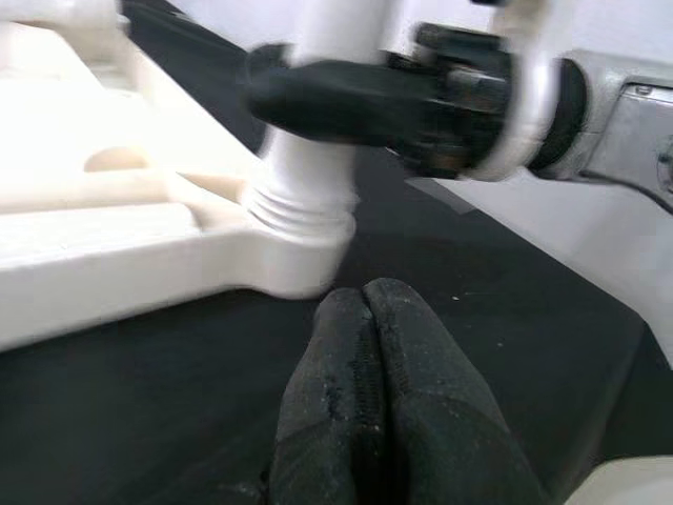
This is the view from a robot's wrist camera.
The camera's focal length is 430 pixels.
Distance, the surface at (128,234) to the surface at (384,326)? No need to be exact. approx 13 cm
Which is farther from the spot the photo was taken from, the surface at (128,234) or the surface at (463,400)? The surface at (128,234) is farther.
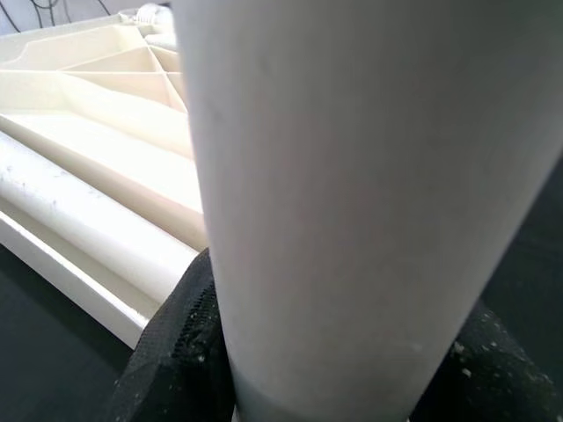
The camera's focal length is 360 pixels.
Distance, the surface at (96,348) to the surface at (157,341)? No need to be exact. approx 10 cm
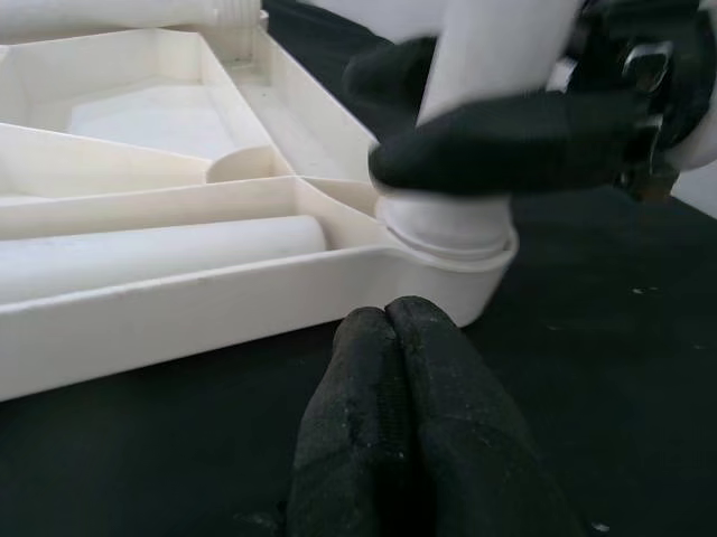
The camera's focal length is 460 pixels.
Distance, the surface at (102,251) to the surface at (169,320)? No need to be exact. approx 4 cm
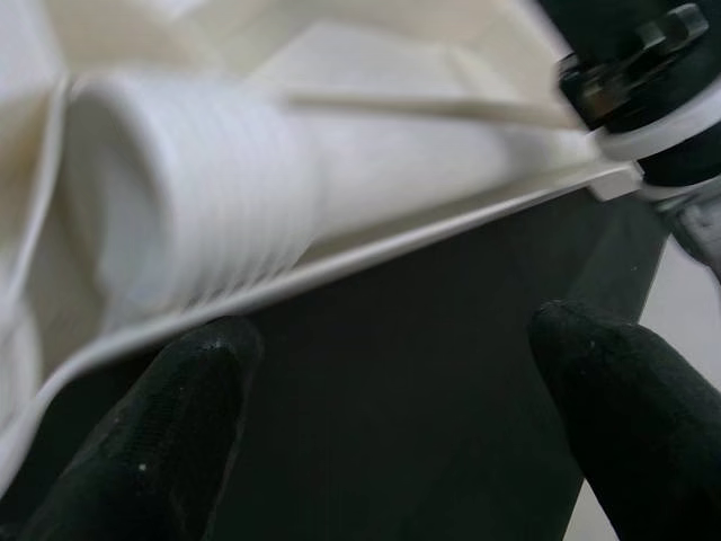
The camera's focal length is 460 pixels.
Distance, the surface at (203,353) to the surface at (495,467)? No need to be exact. approx 18 cm
